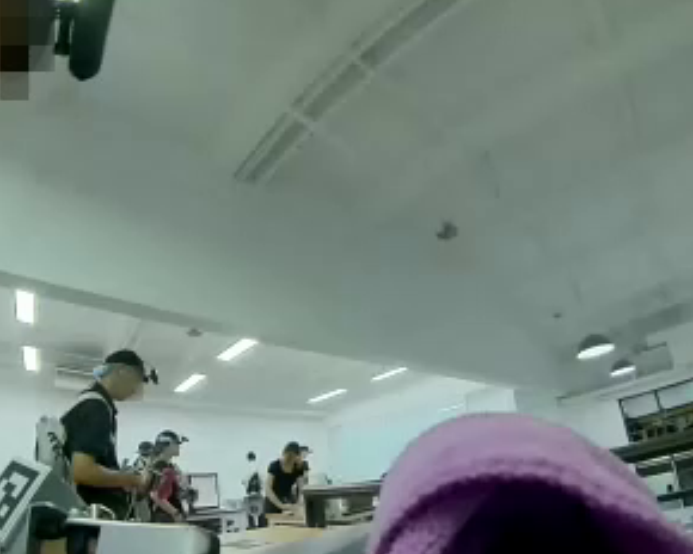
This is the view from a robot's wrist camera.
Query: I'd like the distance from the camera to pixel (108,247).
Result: Maybe 233 cm.
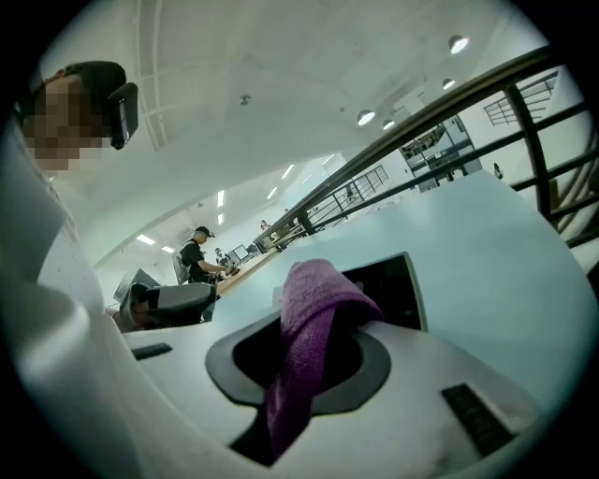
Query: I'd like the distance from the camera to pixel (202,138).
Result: Maybe 201 cm.
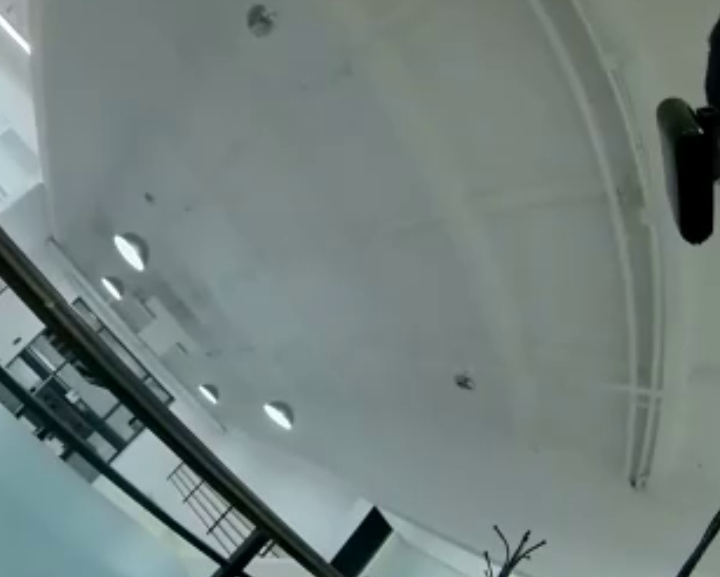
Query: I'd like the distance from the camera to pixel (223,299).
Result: Maybe 478 cm.
